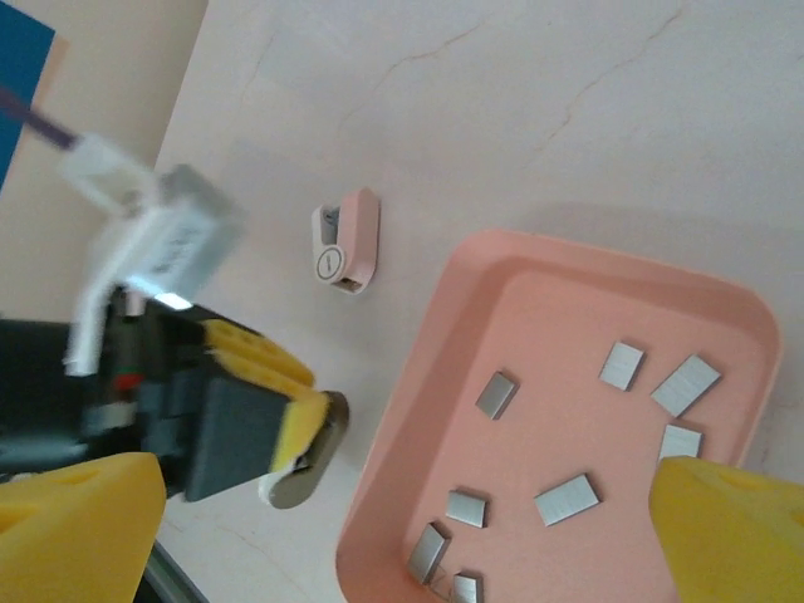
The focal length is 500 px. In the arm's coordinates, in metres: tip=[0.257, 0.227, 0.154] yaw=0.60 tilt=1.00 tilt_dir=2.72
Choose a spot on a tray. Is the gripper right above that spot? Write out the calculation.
Tray: at (565, 364)
Going straight down, the gripper lands at: (626, 474)
Error right in the picture ≈ -0.020 m
Error up in the picture ≈ 0.047 m
Picture right, in the arm's axes = (cos(yaw), sin(yaw)) = (cos(0.60), sin(0.60)) = (0.825, 0.565)
Picture up, in the arm's axes = (-sin(yaw), cos(yaw)) = (-0.565, 0.825)
Move = error right × picture right + error up × picture up = -0.020 × (0.825, 0.565) + 0.047 × (-0.565, 0.825) = (-0.043, 0.027) m
Target = tip + move = (0.257, 0.227) + (-0.043, 0.027) = (0.214, 0.254) m
Distance to move = √((-0.043)² + 0.027²) = 0.051 m
Lined up (within 0.02 m)? 0.051 ≥ 0.02, so no
